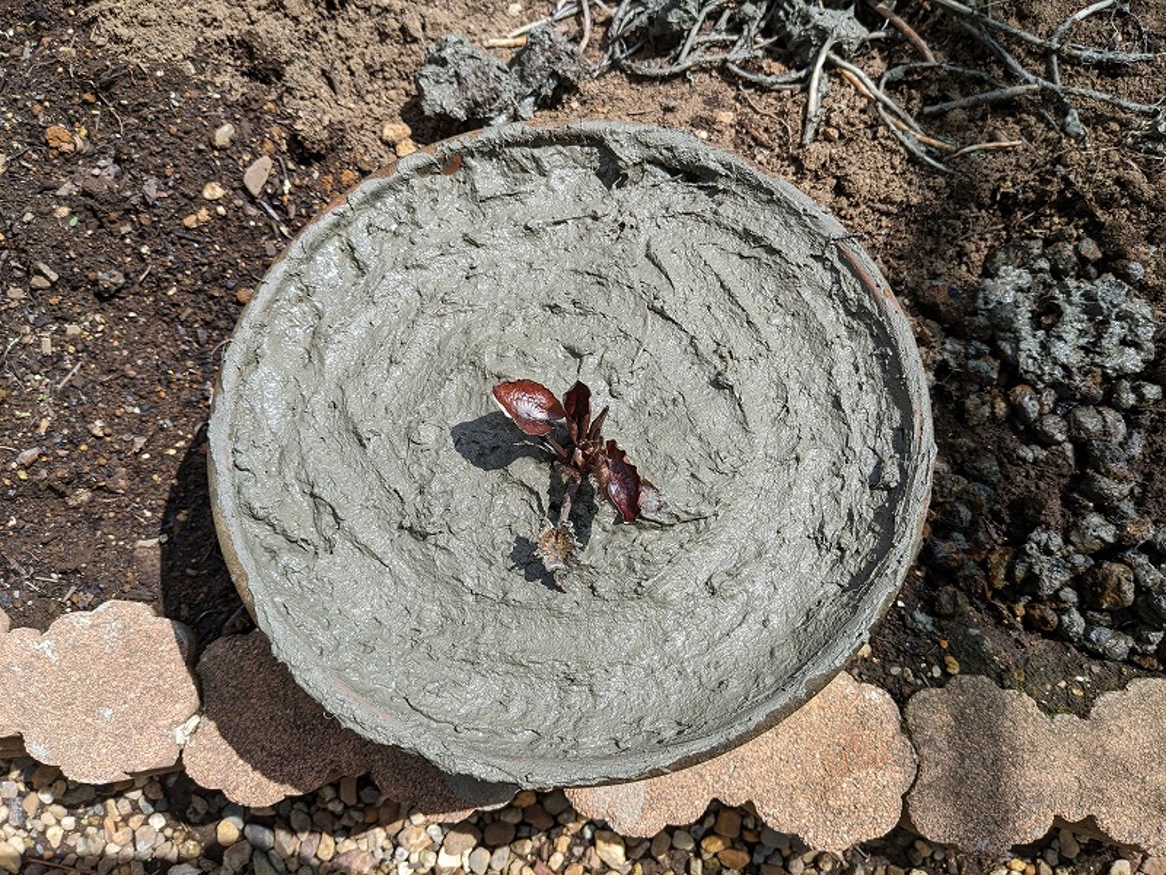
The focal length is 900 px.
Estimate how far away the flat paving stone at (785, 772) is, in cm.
44.1
